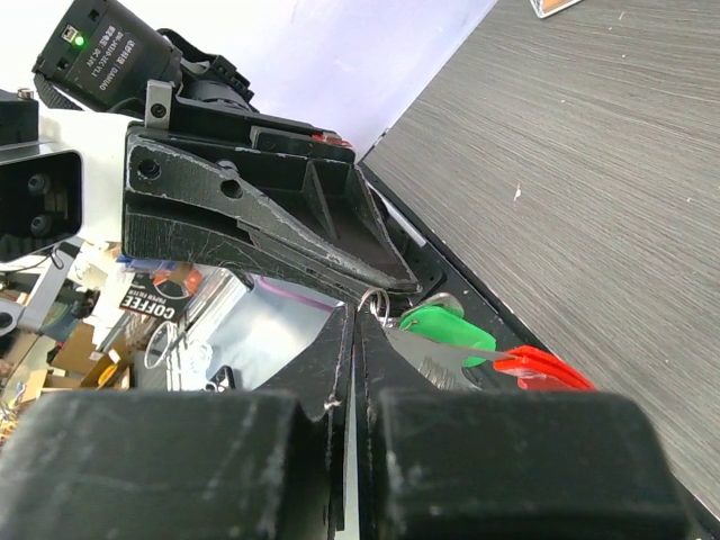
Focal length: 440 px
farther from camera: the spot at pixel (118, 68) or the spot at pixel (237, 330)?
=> The spot at pixel (237, 330).
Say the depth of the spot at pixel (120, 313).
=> 50.2 in.
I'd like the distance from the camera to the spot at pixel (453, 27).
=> 29.7 in.
